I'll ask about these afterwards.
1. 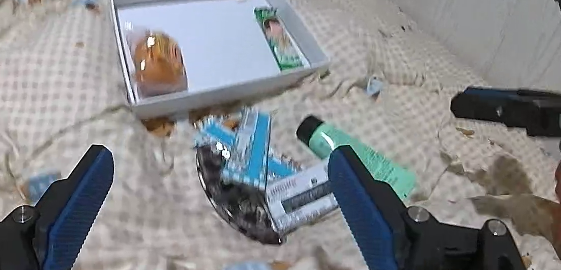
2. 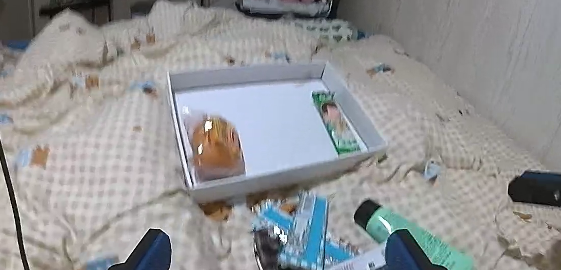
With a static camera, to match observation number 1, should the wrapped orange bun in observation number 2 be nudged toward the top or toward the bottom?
toward the top
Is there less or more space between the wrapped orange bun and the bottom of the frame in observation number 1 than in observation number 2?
more
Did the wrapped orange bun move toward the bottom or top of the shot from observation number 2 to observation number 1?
top
